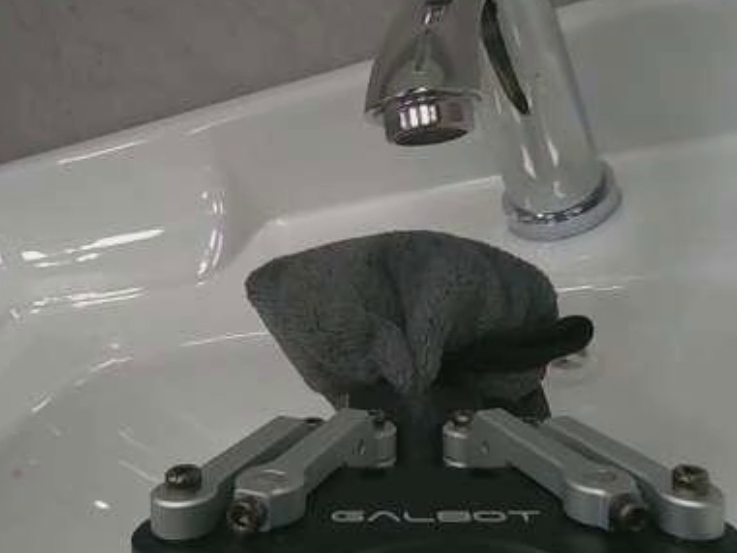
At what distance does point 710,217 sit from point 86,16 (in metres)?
0.350

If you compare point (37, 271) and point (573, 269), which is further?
point (37, 271)

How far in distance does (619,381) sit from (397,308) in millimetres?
121

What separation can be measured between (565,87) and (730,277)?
0.093m

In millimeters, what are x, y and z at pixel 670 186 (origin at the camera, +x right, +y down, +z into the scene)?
(130, -39, 324)

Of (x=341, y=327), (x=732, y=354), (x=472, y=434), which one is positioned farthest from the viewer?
(x=732, y=354)

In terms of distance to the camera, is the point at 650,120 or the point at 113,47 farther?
the point at 113,47

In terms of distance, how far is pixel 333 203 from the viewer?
41.1cm

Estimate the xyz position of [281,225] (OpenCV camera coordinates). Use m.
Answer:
(-0.049, -0.029, 0.424)

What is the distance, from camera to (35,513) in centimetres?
36.3

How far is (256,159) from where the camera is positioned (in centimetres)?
41.5

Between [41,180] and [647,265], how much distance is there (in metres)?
0.361

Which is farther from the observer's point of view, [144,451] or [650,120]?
[144,451]

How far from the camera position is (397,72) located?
190 millimetres

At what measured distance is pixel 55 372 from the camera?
403mm

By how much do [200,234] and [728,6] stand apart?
0.287 m

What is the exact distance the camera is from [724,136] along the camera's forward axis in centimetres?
33.0

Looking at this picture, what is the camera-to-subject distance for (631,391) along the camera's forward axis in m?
0.288

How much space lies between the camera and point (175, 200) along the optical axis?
1.422ft

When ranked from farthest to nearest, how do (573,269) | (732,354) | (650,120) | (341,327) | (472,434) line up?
(650,120)
(573,269)
(732,354)
(341,327)
(472,434)

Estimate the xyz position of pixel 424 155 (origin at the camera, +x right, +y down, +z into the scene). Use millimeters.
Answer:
(28, -61, 377)

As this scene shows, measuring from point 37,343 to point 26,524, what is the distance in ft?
0.369

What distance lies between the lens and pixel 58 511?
1.199 ft
